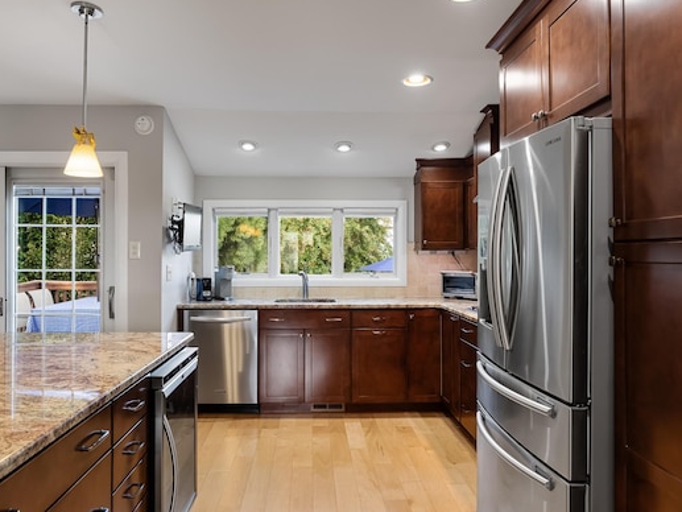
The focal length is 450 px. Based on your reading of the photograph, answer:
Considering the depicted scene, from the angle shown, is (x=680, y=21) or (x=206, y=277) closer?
(x=680, y=21)

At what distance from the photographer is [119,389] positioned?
134cm

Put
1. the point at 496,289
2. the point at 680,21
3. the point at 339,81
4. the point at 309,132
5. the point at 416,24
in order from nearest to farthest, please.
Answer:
1. the point at 680,21
2. the point at 496,289
3. the point at 416,24
4. the point at 339,81
5. the point at 309,132

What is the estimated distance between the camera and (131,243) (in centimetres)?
307

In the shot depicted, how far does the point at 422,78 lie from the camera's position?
111 inches

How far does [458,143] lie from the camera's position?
3.85m

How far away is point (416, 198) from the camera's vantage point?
169 inches

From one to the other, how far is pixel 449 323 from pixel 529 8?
2.24 metres

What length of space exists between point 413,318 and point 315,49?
2248 mm

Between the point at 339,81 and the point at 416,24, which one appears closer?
the point at 416,24

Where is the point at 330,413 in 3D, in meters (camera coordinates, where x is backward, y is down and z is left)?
(-3.74, 1.30, 0.09)

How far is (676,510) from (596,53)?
138 centimetres

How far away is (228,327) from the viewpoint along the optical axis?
3630 millimetres

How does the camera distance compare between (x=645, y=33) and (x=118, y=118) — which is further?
(x=118, y=118)

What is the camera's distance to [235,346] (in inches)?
144

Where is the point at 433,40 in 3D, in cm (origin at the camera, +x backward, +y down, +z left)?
(-236, -111, -47)

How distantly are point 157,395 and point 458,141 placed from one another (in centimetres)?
311

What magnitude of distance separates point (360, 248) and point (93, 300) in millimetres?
2418

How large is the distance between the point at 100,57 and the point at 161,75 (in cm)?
35

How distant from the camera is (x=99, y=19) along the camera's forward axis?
82.8 inches

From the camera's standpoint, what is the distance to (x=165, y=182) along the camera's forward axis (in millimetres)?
3187

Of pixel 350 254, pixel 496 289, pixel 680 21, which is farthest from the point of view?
pixel 350 254

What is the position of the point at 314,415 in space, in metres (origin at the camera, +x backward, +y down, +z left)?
(-3.71, 1.30, 0.22)
